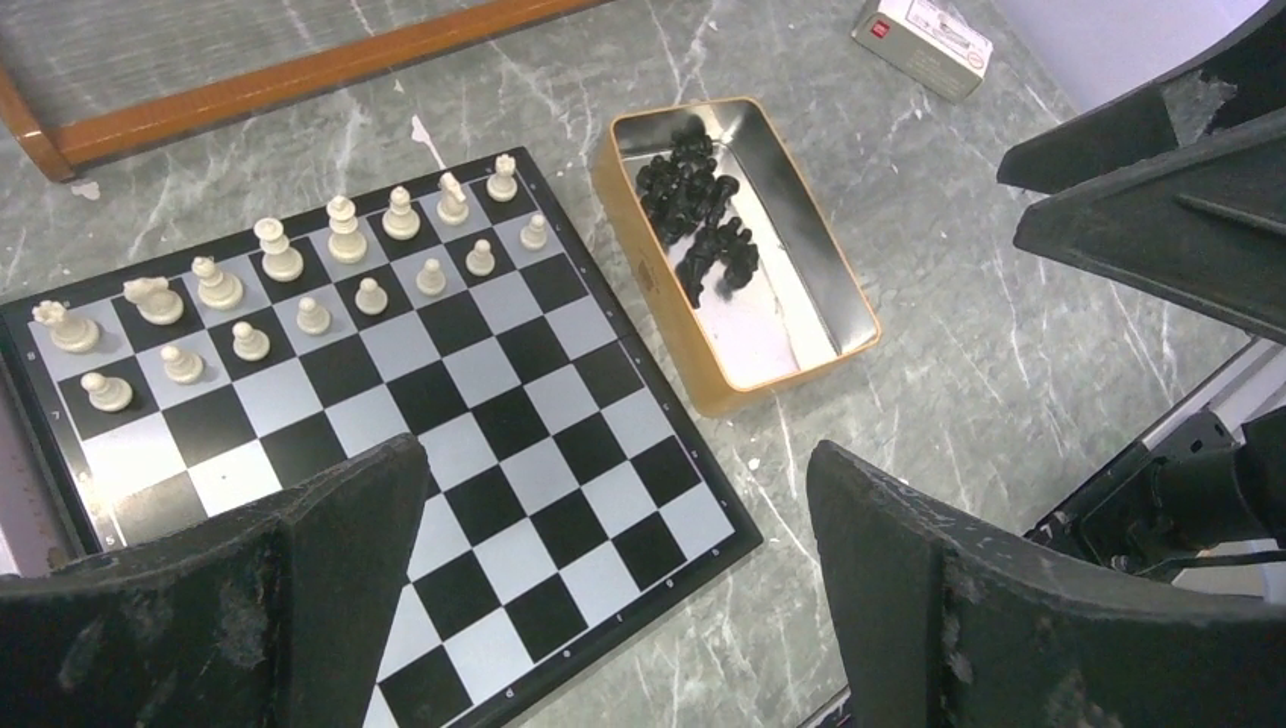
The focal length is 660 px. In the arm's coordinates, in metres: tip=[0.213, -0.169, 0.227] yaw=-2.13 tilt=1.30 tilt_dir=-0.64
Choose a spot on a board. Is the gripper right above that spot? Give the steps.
Board: at (587, 519)
Going straight down, the gripper lands at: (508, 552)
Offset right in the image ≈ 0.039 m
Offset up in the image ≈ 0.019 m
Image right, in the arm's axes = (cos(yaw), sin(yaw)) = (cos(-2.13), sin(-2.13)) = (-0.531, -0.848)
Image up, in the arm's axes = (-sin(yaw), cos(yaw)) = (0.848, -0.531)
Move = offset right × image right + offset up × image up = 0.039 × (-0.531, -0.848) + 0.019 × (0.848, -0.531) = (-0.005, -0.043) m
Goal = tip + move = (0.213, -0.169) + (-0.005, -0.043) = (0.208, -0.212) m
Length of the move = √((-0.005)² + (-0.043)²) = 0.043 m
Lined up (within 0.02 m)? 0.043 ≥ 0.02, so no
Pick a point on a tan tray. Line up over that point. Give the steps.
Tan tray: at (762, 342)
Going straight down, the gripper lands at: (508, 552)
Offset right in the image ≈ 0.154 m
Offset up in the image ≈ 0.145 m
Image right, in the arm's axes = (cos(yaw), sin(yaw)) = (cos(-2.13), sin(-2.13)) = (-0.531, -0.848)
Image up, in the arm's axes = (-sin(yaw), cos(yaw)) = (0.848, -0.531)
Move = offset right × image right + offset up × image up = 0.154 × (-0.531, -0.848) + 0.145 × (0.848, -0.531) = (0.041, -0.208) m
Goal = tip + move = (0.213, -0.169) + (0.041, -0.208) = (0.254, -0.377) m
Length of the move = √(0.041² + (-0.208)²) = 0.212 m
Lined up to begin with (within 0.02 m)? 0.212 ≥ 0.02, so no
